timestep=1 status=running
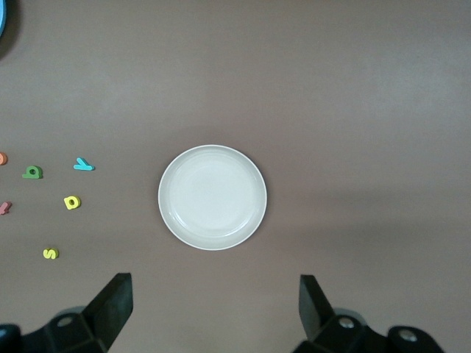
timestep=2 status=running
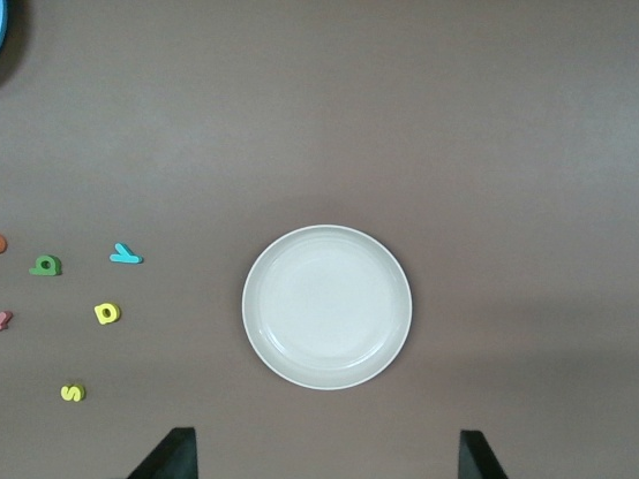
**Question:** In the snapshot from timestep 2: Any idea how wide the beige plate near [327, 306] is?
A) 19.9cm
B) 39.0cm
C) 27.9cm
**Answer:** A

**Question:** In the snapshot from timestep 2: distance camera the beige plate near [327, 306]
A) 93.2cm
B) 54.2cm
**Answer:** B

